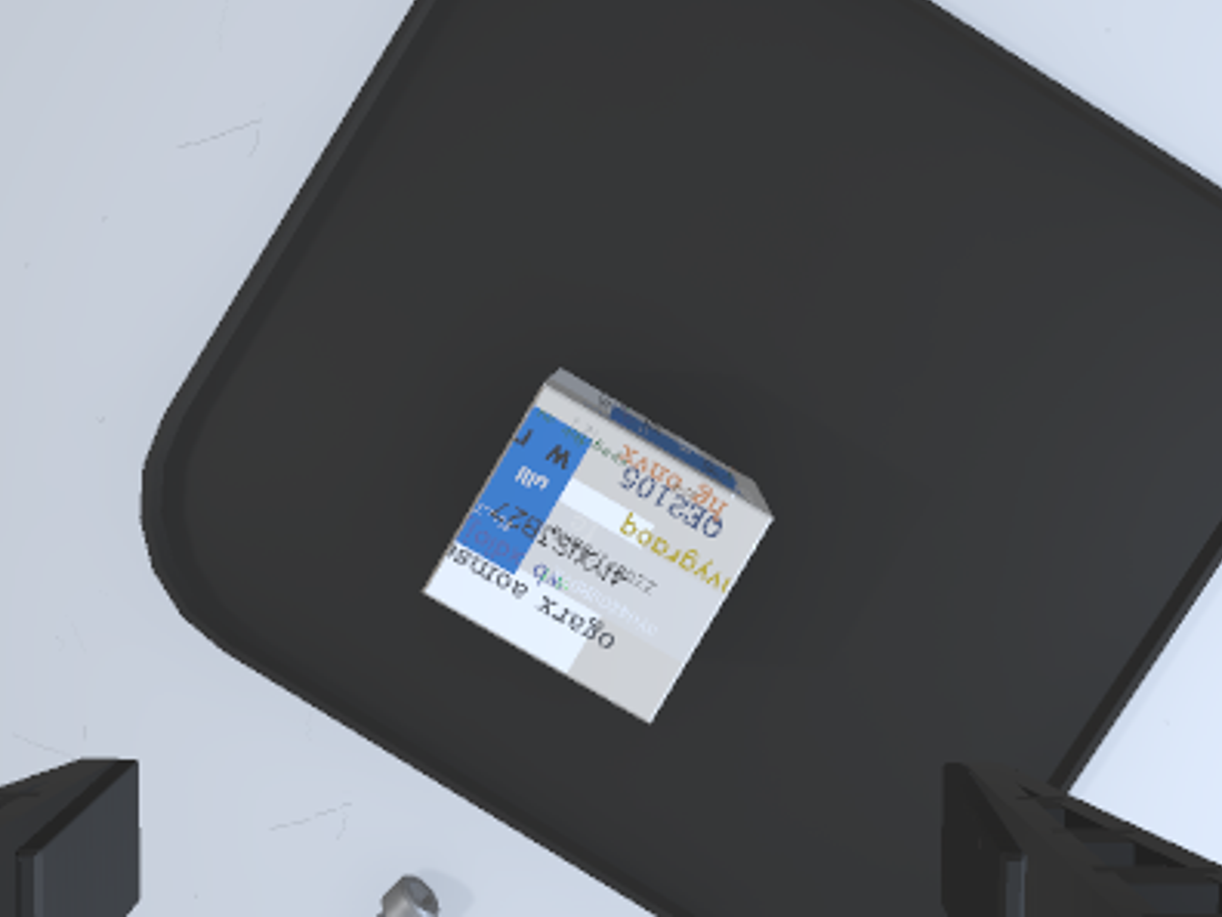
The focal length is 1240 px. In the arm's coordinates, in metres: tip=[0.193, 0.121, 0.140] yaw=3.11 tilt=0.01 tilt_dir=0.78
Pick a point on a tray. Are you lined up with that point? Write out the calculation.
Tray: pixel (788, 310)
Going straight down, the gripper lands at: (606, 505)
Offset right in the picture ≈ 0.051 m
Offset up in the picture ≈ 0.047 m
Picture right, in the arm's axes = (cos(yaw), sin(yaw)) = (cos(3.11), sin(3.11)) = (-1.000, 0.032)
Picture up, in the arm's axes = (-sin(yaw), cos(yaw)) = (-0.032, -1.000)
Move = offset right × picture right + offset up × picture up = 0.051 × (-1.000, 0.032) + 0.047 × (-0.032, -1.000) = (-0.053, -0.045) m
New position = tip + move = (0.193, 0.121) + (-0.053, -0.045) = (0.140, 0.076) m
Length of the move = √((-0.053)² + (-0.045)²) = 0.070 m
Lined up (within 0.02 m)? 0.070 ≥ 0.02, so no
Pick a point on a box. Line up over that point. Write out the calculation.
Box: pixel (603, 544)
Going straight down, the gripper lands at: (606, 505)
Offset right in the picture ≈ -0.001 m
Offset up in the picture ≈ -0.010 m
Picture right, in the arm's axes = (cos(yaw), sin(yaw)) = (cos(3.11), sin(3.11)) = (-1.000, 0.032)
Picture up, in the arm's axes = (-sin(yaw), cos(yaw)) = (-0.032, -1.000)
Move = offset right × picture right + offset up × picture up = -0.001 × (-1.000, 0.032) + (-0.010) × (-0.032, -1.000) = (0.001, 0.010) m
New position = tip + move = (0.193, 0.121) + (0.001, 0.010) = (0.194, 0.131) m
Length of the move = √(0.001² + 0.010²) = 0.010 m
Lined up already (within 0.02 m)? 0.010 < 0.02, so yes
